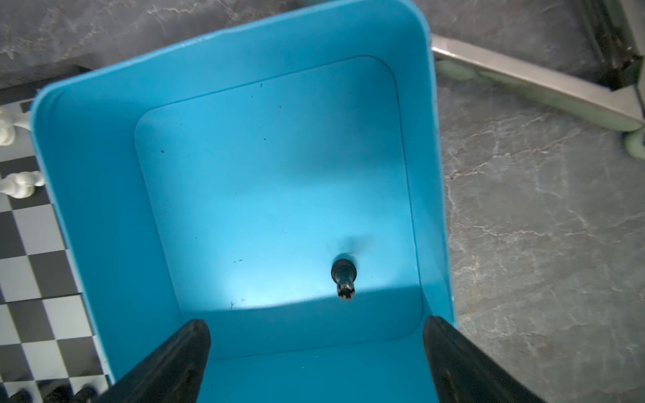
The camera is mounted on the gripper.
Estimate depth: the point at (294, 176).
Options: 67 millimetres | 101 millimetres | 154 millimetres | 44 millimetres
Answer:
154 millimetres
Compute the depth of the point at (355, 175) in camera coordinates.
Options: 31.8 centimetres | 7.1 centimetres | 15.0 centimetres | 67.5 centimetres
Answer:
15.0 centimetres
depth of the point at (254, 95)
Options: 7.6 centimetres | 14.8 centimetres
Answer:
14.8 centimetres
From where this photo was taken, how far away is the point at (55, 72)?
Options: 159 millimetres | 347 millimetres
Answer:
159 millimetres
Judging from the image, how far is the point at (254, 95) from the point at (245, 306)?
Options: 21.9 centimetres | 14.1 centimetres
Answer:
14.1 centimetres
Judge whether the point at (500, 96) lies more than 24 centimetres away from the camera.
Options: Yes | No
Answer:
No
